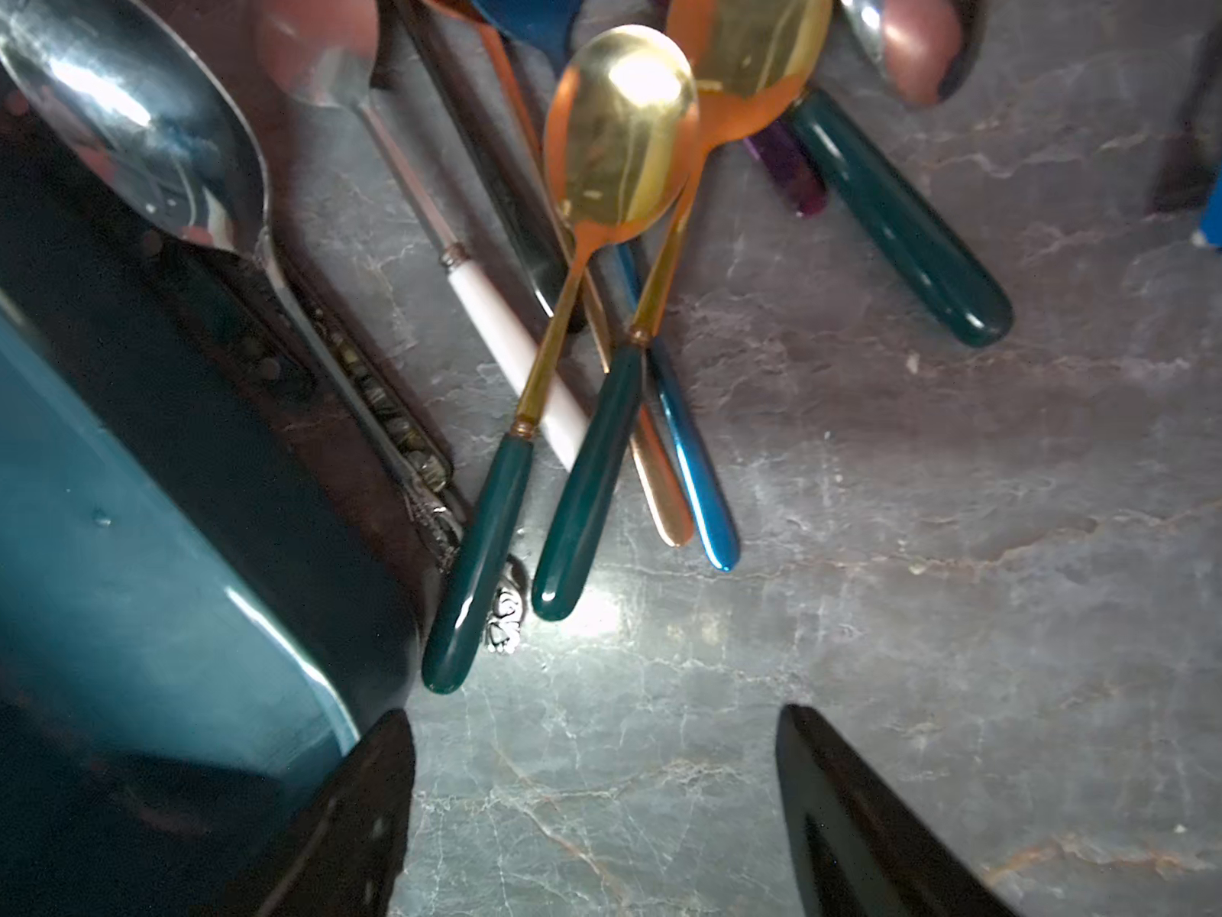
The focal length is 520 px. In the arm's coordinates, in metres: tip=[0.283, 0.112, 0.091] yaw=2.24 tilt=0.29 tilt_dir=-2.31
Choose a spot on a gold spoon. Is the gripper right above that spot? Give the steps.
Gold spoon: pixel (620, 119)
Going straight down, the gripper lands at: (609, 561)
Error right in the image: about 0.002 m
Error up in the image: about 0.120 m
Image right, in the arm's axes = (cos(yaw), sin(yaw)) = (cos(2.24), sin(2.24)) = (-0.620, 0.784)
Image up, in the arm's axes = (-sin(yaw), cos(yaw)) = (-0.784, -0.620)
Move = error right * image right + error up * image up = 0.002 * (-0.620, 0.784) + 0.120 * (-0.784, -0.620) = (-0.095, -0.073) m
Target = tip + move = (0.283, 0.112) + (-0.095, -0.073) = (0.188, 0.039) m
Distance to move = sqrt((-0.095)^2 + (-0.073)^2) = 0.120 m
Lined up (within 0.02 m)? 0.120 >= 0.02, so no
